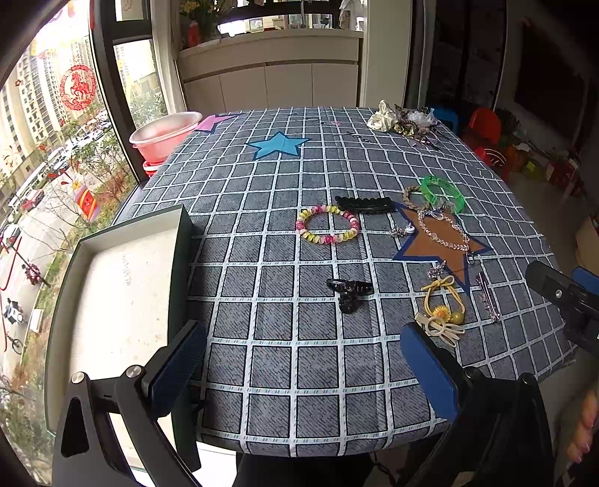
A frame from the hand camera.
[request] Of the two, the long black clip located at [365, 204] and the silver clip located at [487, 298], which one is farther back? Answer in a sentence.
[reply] Of the pair the long black clip located at [365, 204] and the silver clip located at [487, 298], the one farther out is the long black clip.
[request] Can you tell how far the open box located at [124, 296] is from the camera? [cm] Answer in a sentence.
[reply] Relative to the camera, the open box located at [124, 296] sits at a depth of 20.7 centimeters.
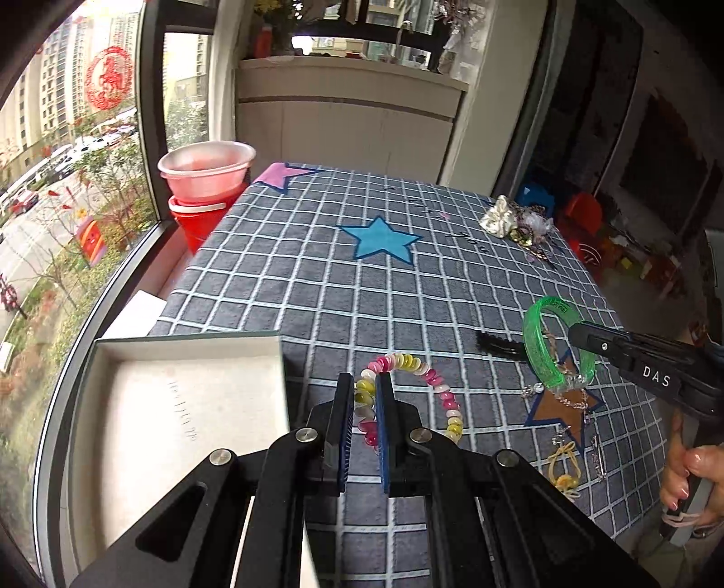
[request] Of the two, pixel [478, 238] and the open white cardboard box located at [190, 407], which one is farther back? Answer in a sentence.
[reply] Of the pair pixel [478, 238] and the open white cardboard box located at [190, 407], the one farther out is pixel [478, 238].
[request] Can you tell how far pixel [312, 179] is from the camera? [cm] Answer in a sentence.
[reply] Relative to the camera, pixel [312, 179] sits at a depth of 53.4 centimeters.
